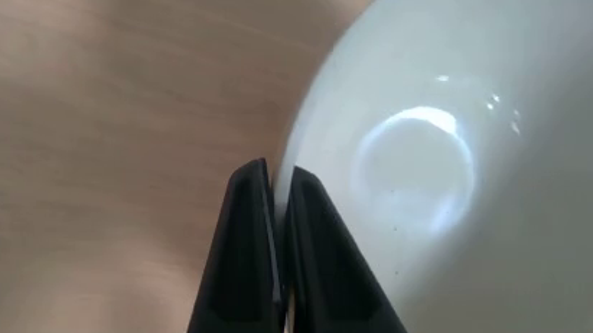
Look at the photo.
The camera is separated from the spot at pixel <241, 59> by 8 inches.
The photo places the spot at pixel <39, 61> at a depth of 6 inches.
The distance from the camera to the spot at pixel <241, 46> is 8 inches.
The estimated distance from the spot at pixel <241, 59> to the spot at pixel <82, 251> is 4 inches.
The spot at pixel <52, 175> and the spot at pixel <183, 45> sit about 3 inches from each other.
The camera is separated from the spot at pixel <41, 77> by 6 inches.
